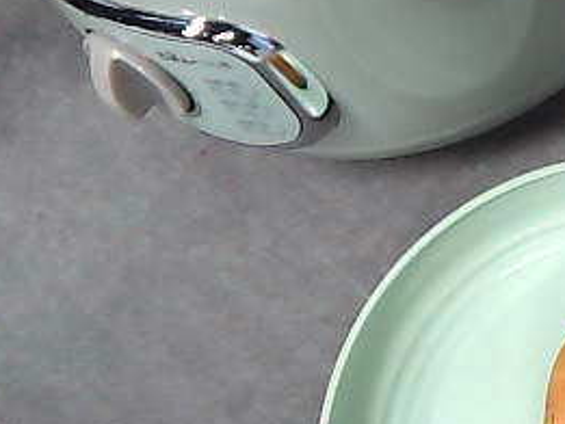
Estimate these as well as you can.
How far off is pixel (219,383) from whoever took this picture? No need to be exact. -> Its depth is about 38 cm.
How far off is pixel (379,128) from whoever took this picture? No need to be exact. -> Its depth is about 33 cm.
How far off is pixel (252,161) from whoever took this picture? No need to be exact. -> Its depth is about 41 cm.
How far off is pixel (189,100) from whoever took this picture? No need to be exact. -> Its depth is about 33 cm.
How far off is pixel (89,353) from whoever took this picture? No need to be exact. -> Its depth is about 41 cm.
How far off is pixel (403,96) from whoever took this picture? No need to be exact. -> Its depth is about 31 cm.
